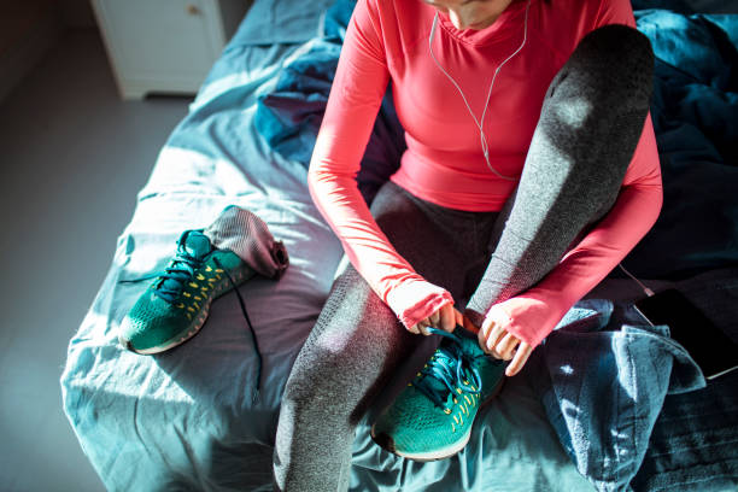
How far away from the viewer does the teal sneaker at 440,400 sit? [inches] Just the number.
38.7
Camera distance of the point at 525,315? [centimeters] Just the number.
97.3
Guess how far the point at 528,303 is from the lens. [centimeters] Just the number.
98.2
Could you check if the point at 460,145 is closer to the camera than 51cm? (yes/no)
No.
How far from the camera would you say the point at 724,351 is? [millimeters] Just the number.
1017
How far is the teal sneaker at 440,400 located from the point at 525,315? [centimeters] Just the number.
17.0
